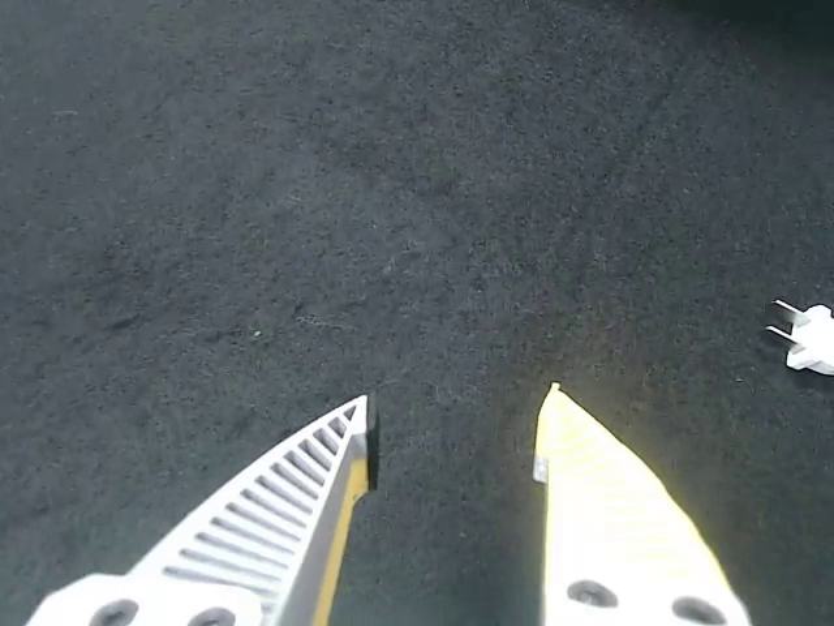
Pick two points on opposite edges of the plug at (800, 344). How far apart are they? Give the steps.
True size: about 2.3 cm
Edges: (797, 370), (805, 310)
Size in the image = sqrt((805 - 797)^2 + (370 - 310)^2) = 61 px
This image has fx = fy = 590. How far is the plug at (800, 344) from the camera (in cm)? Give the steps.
Distance = focal length * true size / size in the image = 590 * 2.3 / 61 = 22.2 cm
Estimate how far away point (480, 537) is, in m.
0.182
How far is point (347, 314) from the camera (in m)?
0.210
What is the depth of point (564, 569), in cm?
7.8
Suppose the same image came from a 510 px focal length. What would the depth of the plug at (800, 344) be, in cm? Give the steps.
Distance = focal length * true size / size in the image = 510 * 2.3 / 61 = 19.2 cm
